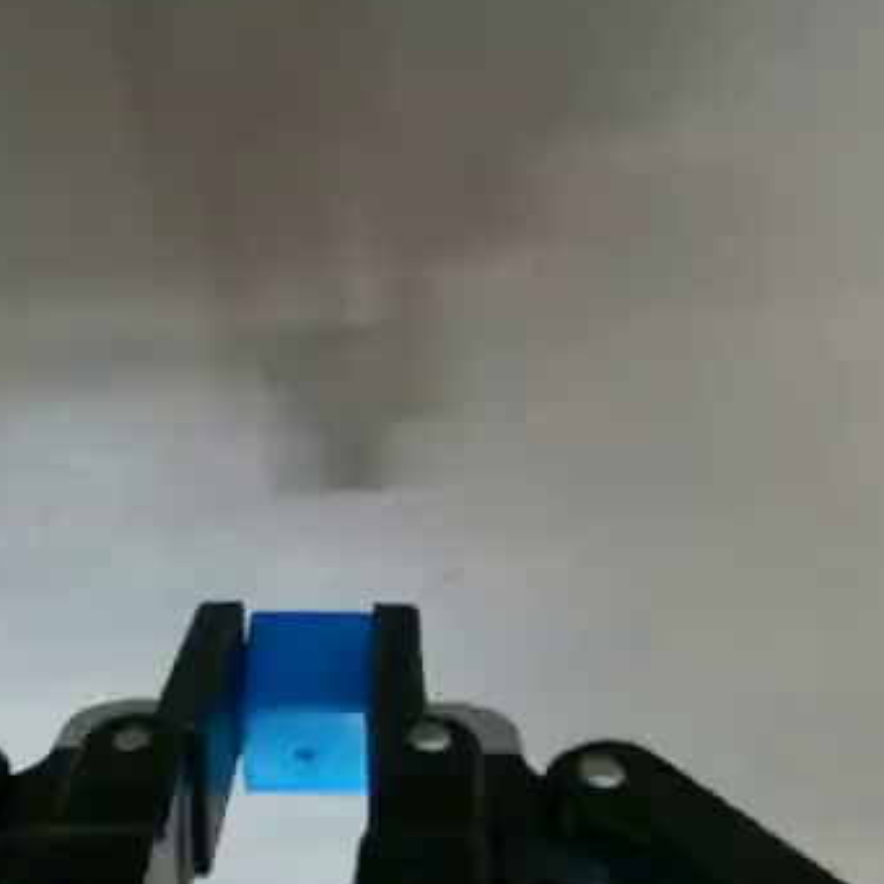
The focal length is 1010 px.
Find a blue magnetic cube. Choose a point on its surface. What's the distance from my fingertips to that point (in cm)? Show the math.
Where the fingertips would meet: pixel (311, 659), depth ≈ 15.6 cm
Blue magnetic cube: pixel (304, 657), depth ≈ 14.3 cm
Forward = object depth − fingertip depth = 14.3 − 15.6 = -1.3 cm
Right of the fingertips ≈ 0.0 cm
Down from the fingertips ≈ -0.4 cm
Total distance = √(forward² + right² + down²) = √((-1.3)² + 0.0² + (-0.4)²) = 1.4 cm
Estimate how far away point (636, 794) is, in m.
0.098
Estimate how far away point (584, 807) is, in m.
0.098
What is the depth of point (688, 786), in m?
0.100
